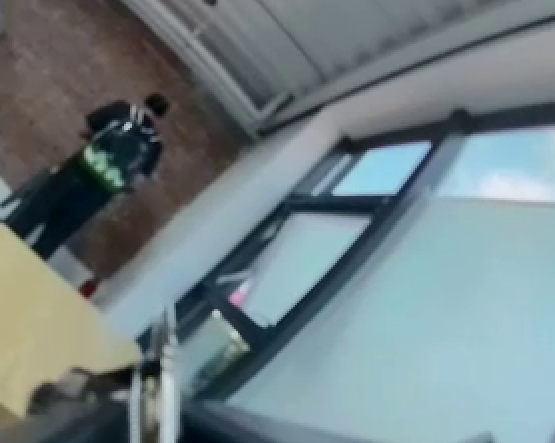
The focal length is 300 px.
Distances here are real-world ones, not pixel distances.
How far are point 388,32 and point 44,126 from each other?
289.2 centimetres

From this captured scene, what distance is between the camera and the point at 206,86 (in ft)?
10.001

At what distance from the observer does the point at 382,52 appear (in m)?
2.051

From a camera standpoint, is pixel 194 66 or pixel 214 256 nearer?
pixel 214 256

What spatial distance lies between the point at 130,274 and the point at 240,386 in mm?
1476

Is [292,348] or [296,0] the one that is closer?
[292,348]

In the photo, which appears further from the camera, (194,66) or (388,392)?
(194,66)

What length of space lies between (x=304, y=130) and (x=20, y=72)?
2667 millimetres

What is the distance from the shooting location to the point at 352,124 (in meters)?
2.361

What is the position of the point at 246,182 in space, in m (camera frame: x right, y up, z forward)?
(-0.203, 0.269, 2.110)

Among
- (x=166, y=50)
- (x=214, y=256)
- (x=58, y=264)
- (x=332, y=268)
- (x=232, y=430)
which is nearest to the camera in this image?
(x=232, y=430)

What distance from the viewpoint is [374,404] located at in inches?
33.49

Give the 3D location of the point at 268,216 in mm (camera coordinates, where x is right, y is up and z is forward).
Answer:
(-58, 35, 2122)

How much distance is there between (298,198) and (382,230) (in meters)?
0.837

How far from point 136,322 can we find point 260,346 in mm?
1024

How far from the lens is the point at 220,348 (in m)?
1.579

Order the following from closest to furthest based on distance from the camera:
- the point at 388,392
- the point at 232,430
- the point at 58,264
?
1. the point at 232,430
2. the point at 388,392
3. the point at 58,264

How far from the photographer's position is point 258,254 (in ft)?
6.685

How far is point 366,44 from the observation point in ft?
6.838

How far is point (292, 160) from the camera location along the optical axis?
221.9cm

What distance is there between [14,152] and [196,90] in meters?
1.956

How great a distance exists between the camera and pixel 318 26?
2189 millimetres

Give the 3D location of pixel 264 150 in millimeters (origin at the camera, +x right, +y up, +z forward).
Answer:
(-93, 600, 2621)
